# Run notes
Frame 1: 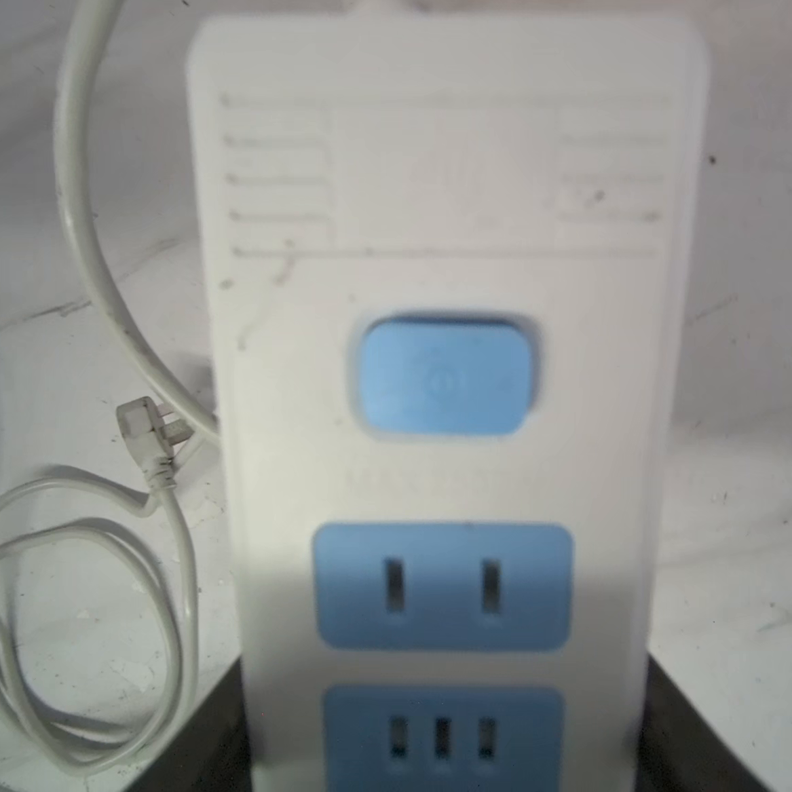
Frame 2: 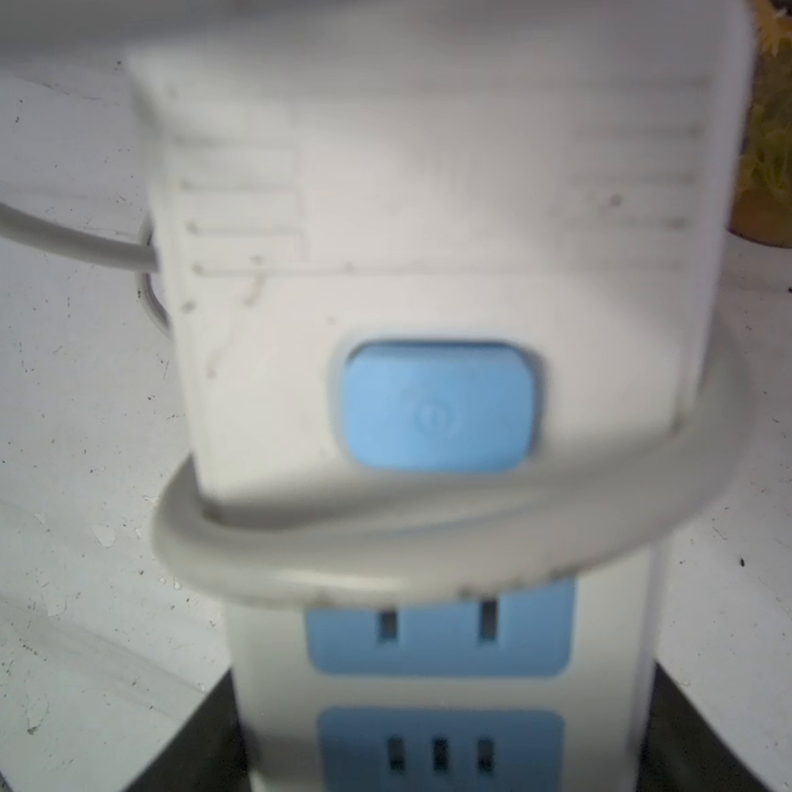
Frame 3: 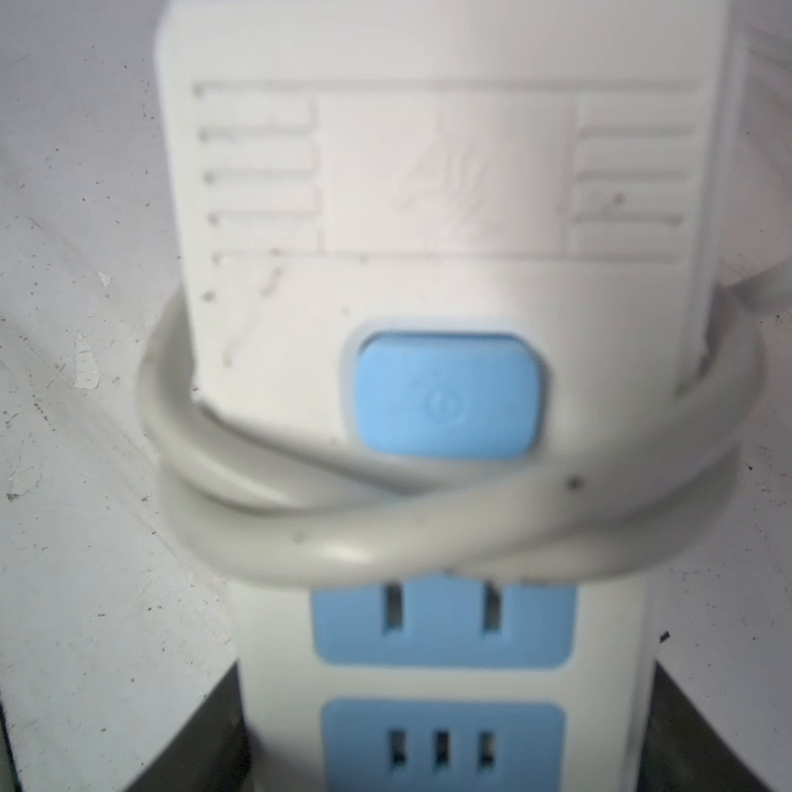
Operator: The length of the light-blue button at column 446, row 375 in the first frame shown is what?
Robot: Measured along its longest side, the light-blue button at column 446, row 375 in the first frame shown is about 2.2 cm.
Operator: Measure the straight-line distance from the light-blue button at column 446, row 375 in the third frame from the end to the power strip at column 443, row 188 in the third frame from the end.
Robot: The light-blue button at column 446, row 375 in the third frame from the end and the power strip at column 443, row 188 in the third frame from the end are 2.1 cm apart.
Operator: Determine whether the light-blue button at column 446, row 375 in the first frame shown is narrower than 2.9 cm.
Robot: yes
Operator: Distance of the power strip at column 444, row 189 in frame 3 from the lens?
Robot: Along the camera's viewing axis, the power strip at column 444, row 189 in frame 3 is 4.8 cm out.
